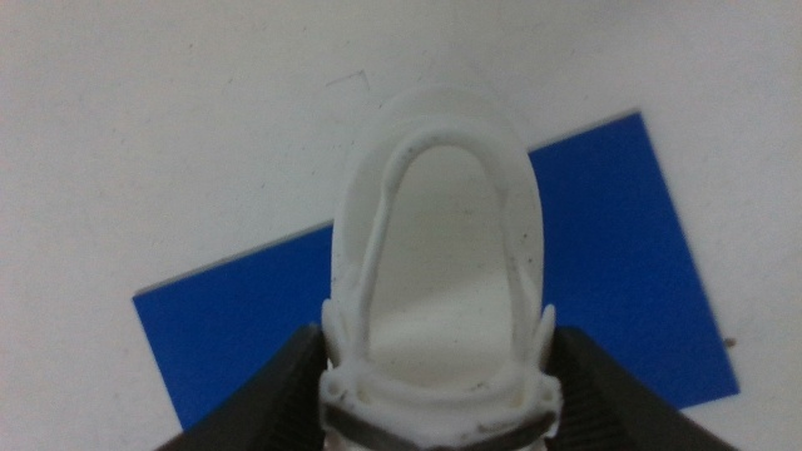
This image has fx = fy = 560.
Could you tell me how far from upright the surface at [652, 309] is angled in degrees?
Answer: 88 deg
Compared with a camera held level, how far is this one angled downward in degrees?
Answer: 81 deg
